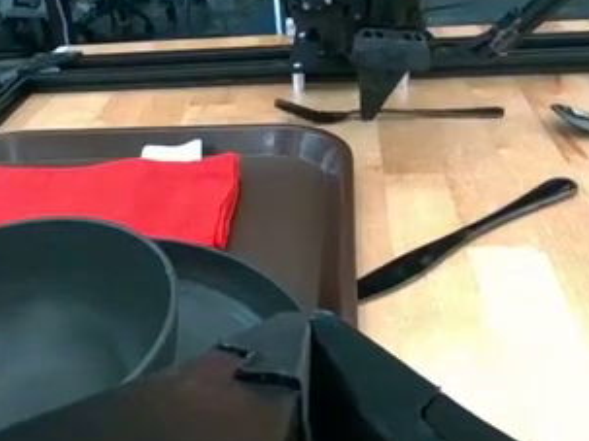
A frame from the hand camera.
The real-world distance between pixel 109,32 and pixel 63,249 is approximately 3304 millimetres.
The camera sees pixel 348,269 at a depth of 376 millimetres.
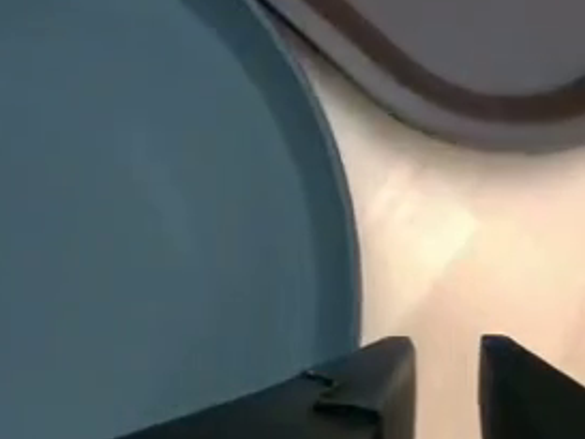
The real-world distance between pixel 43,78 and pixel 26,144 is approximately 21 millimetres.
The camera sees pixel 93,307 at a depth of 219 millimetres.
